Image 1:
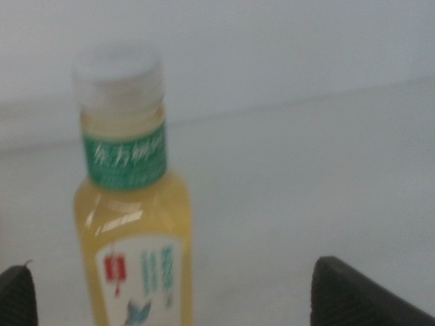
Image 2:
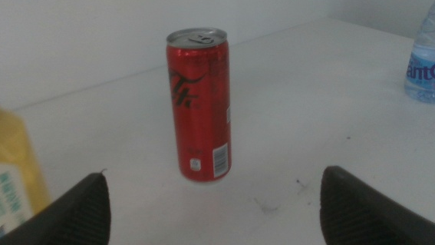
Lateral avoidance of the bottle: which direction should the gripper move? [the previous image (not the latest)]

right

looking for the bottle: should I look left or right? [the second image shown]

left

